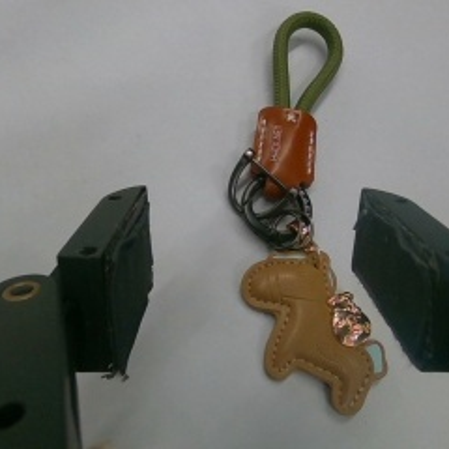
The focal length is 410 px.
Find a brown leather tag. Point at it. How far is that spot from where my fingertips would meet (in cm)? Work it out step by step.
Where the fingertips would meet: at (264, 231), depth ≈ 11.2 cm
Brown leather tag: at (287, 285), depth ≈ 14.2 cm
Forward = object depth − fingertip depth = 14.2 − 11.2 = 3.0 cm
Right of the fingertips ≈ 1.1 cm
Down from the fingertips ≈ 1.9 cm
Straight-line distance = √(forward² + right² + down²) = √(3.0² + 1.1² + 1.9²) = 3.7 cm
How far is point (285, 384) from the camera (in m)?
0.135
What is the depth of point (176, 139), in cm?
16.7
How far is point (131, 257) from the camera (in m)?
0.089
